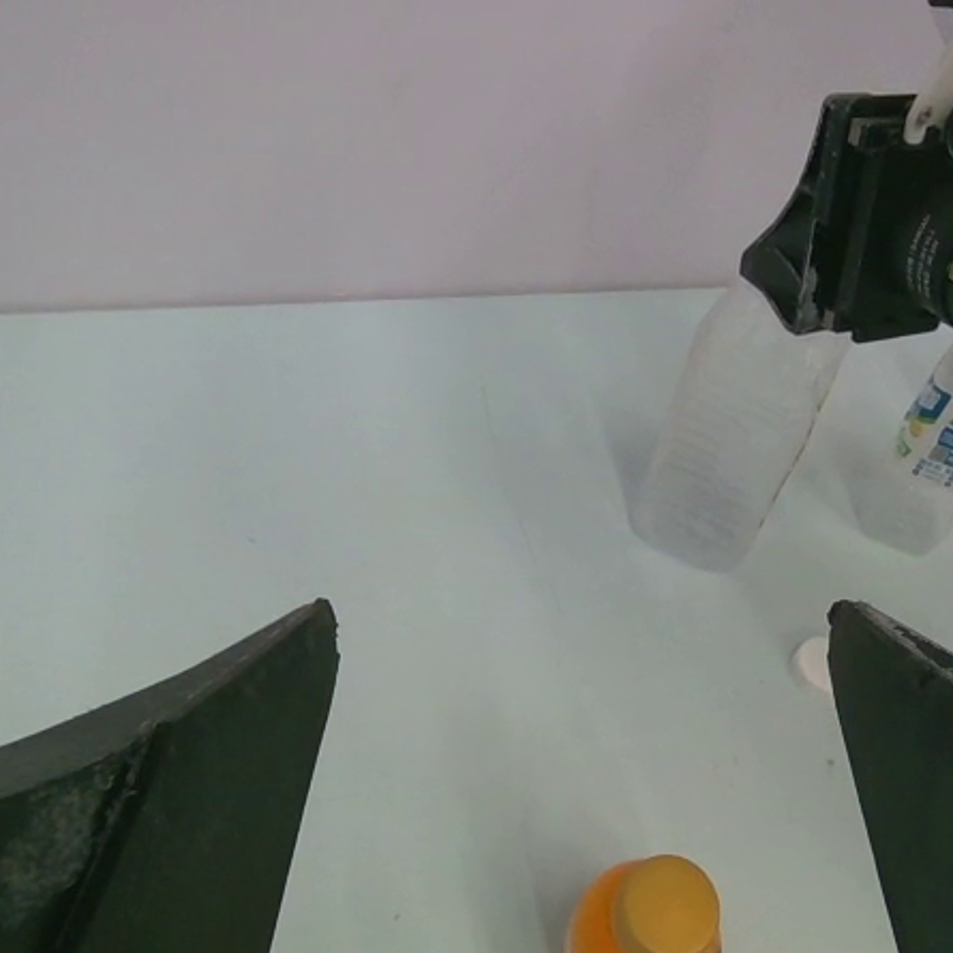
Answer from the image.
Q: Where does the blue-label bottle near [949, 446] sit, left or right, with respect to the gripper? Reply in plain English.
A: Looks like right.
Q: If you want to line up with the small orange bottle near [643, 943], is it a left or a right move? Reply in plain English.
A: Right, as far as I can tell.
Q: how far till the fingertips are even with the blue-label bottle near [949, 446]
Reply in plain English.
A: 0.290 metres from the fingertips.
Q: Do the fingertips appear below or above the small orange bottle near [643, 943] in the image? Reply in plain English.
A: In the image, the fingertips are above the small orange bottle near [643, 943].
